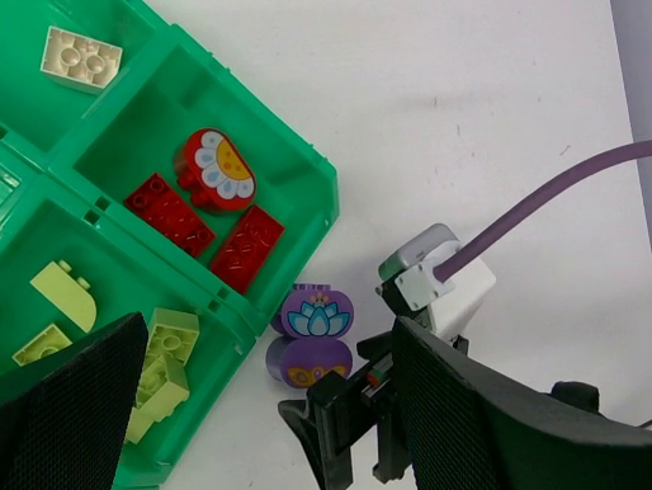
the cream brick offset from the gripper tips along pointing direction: 24 centimeters.
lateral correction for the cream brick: Left.
